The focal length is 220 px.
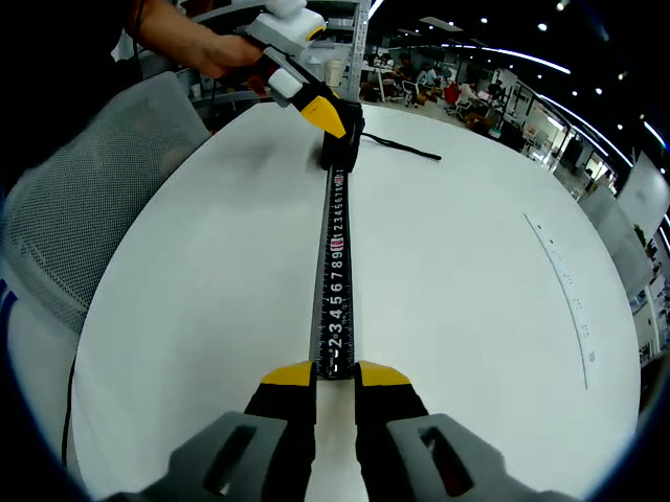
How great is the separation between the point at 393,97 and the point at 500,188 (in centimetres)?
456.0

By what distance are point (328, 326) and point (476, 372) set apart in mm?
127

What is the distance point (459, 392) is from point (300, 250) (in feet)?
0.58

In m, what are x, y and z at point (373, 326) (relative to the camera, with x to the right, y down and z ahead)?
(0.026, 0.052, 0.155)

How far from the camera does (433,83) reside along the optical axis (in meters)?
3.62

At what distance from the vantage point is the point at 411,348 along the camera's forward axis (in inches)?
5.74

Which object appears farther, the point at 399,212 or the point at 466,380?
the point at 399,212

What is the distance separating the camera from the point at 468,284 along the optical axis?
184mm

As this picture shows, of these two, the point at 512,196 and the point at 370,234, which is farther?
the point at 512,196

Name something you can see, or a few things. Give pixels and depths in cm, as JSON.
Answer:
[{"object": "blade", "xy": [335, 263], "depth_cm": 17.1}, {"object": "case", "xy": [340, 146], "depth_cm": 24.4}]

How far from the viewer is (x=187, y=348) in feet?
0.42

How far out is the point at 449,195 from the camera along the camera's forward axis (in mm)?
273

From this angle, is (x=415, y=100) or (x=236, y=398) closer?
(x=236, y=398)

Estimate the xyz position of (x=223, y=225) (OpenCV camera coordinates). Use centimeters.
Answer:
(-11.5, -3.2, 20.3)

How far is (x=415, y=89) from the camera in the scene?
10.965ft

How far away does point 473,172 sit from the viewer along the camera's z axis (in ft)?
1.11

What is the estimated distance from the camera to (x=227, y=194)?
234mm

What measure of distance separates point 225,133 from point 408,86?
4.66 m
